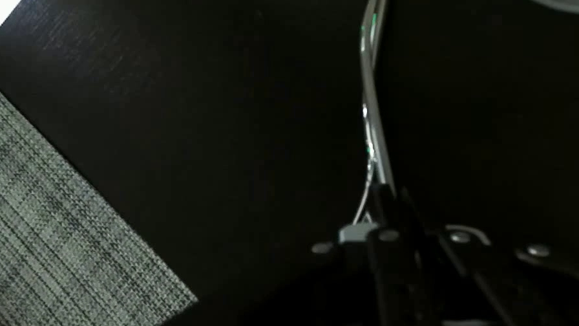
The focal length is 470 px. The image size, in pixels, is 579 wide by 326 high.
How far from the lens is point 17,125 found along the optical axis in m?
0.263

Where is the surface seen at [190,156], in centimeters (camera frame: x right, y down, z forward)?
(-4.7, -0.3, 22.9)

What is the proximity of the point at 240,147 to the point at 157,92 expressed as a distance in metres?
0.055

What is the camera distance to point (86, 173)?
0.806 ft

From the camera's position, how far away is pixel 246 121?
0.223m

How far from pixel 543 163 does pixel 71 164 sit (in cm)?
22.3

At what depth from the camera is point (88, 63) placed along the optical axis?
0.847 feet

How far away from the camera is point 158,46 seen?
246 mm

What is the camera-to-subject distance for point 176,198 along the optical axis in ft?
0.747

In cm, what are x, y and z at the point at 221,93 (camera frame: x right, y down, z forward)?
(-3.3, -3.3, 23.0)

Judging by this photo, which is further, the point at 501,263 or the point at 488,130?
the point at 488,130

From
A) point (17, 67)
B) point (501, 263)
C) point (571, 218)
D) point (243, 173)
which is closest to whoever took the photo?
point (501, 263)

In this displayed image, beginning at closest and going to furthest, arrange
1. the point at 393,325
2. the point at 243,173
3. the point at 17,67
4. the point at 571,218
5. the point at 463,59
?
the point at 393,325 → the point at 571,218 → the point at 463,59 → the point at 243,173 → the point at 17,67

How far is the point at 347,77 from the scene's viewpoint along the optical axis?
21.1cm

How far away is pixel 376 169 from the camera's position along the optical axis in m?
0.194

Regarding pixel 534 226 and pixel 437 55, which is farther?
pixel 437 55

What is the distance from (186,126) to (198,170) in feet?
0.076

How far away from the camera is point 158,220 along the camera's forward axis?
22.8 cm

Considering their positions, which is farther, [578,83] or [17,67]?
[17,67]

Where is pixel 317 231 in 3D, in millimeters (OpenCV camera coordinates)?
(12, 30, 204)

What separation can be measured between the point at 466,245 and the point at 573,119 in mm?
95

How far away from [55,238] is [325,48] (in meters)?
0.163

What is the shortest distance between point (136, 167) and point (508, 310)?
0.627 feet
